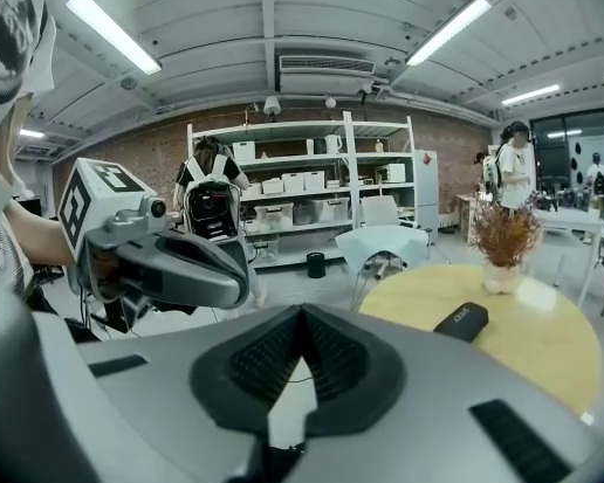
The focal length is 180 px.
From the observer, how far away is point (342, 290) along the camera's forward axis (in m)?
1.851

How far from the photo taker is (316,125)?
186.9 cm

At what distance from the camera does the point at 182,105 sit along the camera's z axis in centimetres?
191.8

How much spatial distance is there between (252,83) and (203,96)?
0.908 meters

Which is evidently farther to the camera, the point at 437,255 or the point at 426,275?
the point at 437,255

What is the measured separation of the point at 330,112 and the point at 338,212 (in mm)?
1688

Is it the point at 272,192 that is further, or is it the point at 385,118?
the point at 385,118

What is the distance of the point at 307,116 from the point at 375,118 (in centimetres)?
123.7

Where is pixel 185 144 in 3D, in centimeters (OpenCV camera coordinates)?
(-188.0, -149.6, 223.3)

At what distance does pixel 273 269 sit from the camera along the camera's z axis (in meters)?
2.385

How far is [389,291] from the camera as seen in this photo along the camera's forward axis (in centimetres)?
48.2

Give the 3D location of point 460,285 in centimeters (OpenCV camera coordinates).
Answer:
(46.3, 14.6, 41.6)

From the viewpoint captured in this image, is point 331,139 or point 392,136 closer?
point 331,139

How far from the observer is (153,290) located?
0.363 ft

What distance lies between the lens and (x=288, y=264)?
248.7 centimetres

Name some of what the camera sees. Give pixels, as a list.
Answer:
- case (460, 323)

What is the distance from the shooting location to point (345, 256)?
4.342 feet

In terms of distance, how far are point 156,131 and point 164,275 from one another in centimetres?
358.9
